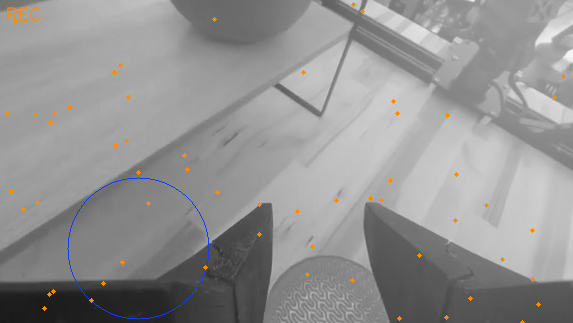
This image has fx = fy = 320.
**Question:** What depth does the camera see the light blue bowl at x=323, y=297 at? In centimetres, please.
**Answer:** 29.5 cm

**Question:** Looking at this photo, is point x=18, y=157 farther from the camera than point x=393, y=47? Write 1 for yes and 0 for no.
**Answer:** 0

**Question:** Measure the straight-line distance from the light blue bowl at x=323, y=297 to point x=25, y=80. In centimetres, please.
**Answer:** 29.7 cm

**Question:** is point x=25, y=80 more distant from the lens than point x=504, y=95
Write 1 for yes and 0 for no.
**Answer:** 0

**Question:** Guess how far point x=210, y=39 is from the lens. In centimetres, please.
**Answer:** 30.0 cm

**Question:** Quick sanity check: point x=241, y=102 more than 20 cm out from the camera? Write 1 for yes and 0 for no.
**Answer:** 1

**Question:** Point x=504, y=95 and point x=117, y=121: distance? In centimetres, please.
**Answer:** 62.6 cm

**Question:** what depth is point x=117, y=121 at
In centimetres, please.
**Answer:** 22.4 cm

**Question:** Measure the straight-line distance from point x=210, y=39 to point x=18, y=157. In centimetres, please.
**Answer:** 18.0 cm

